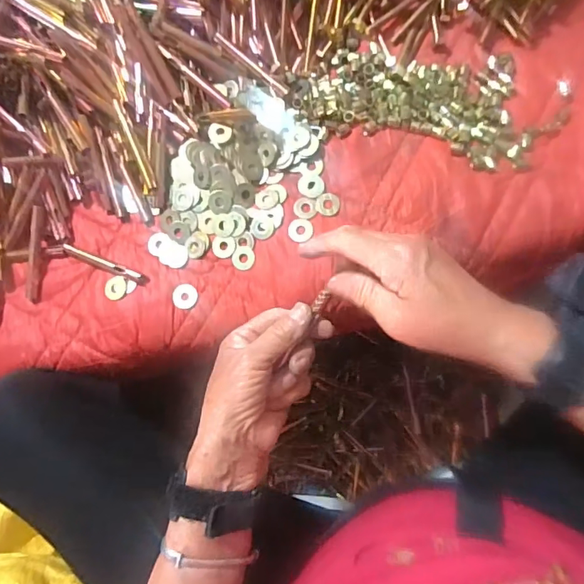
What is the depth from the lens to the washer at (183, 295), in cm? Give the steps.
Edges: (171, 297), (198, 297)
Physical span parallel to the image plane ≈ 2.5 cm
Apparent span = 198 − 171 = 27 px
Focal length ≈ 490 px
Depth = focal length × physical span / apparent span = 490 × 2.5 / 27 = 45.4 cm
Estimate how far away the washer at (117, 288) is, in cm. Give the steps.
Edges: (115, 275), (115, 300)
Physical span parallel to the image plane ≈ 2.4 cm
Apparent span = 300 − 275 = 25 px
Depth = focal length × physical span / apparent span = 490 × 2.4 / 25 = 47.0 cm
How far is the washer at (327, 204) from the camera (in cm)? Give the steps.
Edges: (315, 204), (340, 204)
Physical span parallel to the image plane ≈ 2.3 cm
Apparent span = 340 − 315 = 25 px
Depth = focal length × physical span / apparent span = 490 × 2.3 / 25 = 45.1 cm
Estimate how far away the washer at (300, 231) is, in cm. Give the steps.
Edges: (287, 231), (313, 231)
Physical span parallel to the image plane ≈ 2.4 cm
Apparent span = 313 − 287 = 26 px
Depth = focal length × physical span / apparent span = 490 × 2.4 / 26 = 45.2 cm
